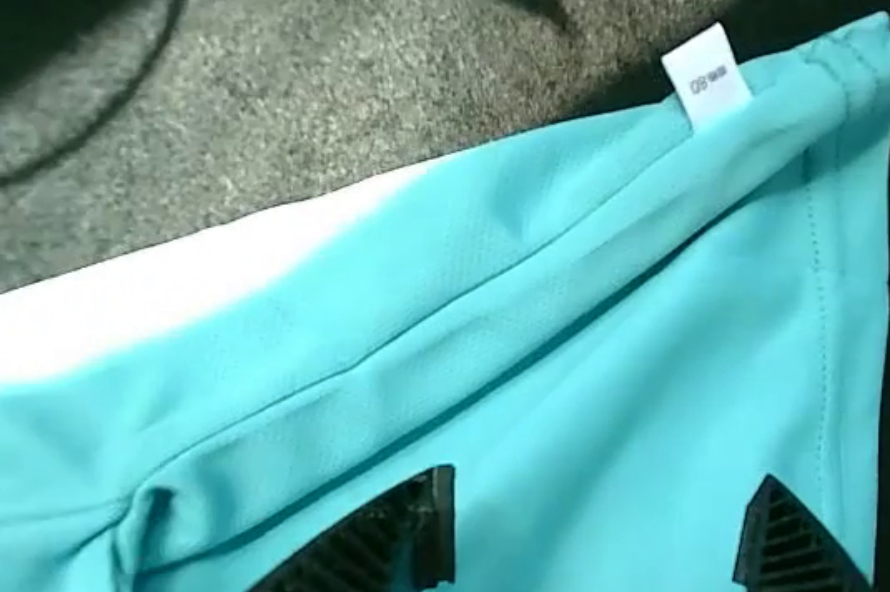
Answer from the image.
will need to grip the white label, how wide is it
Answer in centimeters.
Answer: 1.3
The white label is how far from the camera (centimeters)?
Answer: 15.6
